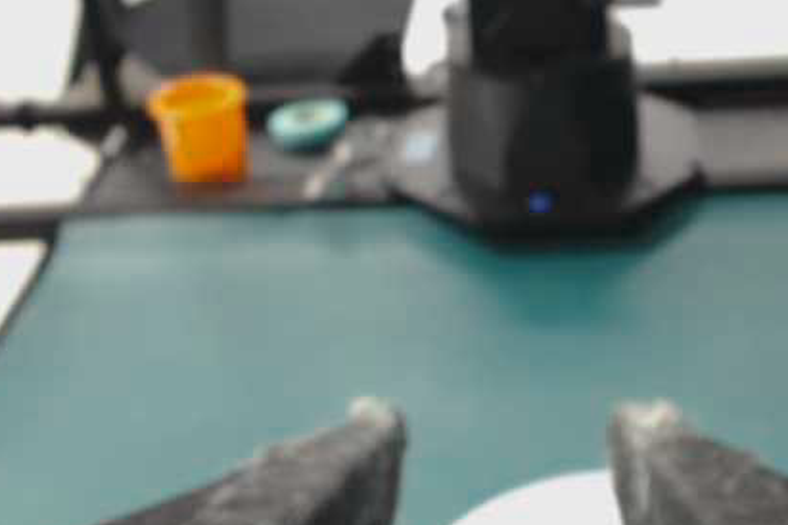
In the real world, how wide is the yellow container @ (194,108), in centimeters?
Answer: about 5.6 centimeters
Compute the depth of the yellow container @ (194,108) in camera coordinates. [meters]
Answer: about 0.848 meters
